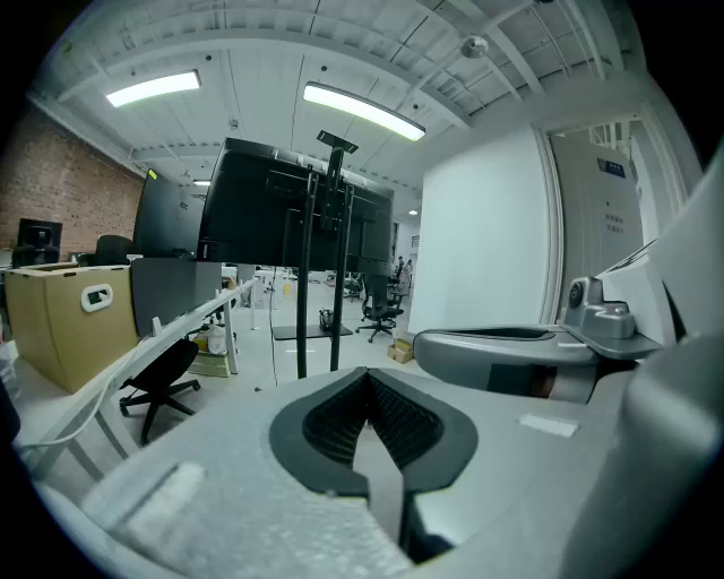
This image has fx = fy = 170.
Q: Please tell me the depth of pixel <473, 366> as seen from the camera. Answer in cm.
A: 7.7
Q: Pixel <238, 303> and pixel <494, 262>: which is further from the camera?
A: pixel <238, 303>
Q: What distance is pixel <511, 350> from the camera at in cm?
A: 6.6
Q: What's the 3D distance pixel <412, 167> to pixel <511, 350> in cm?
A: 321.4
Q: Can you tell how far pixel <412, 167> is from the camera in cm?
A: 246.9
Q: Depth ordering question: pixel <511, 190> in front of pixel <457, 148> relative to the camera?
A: Yes.
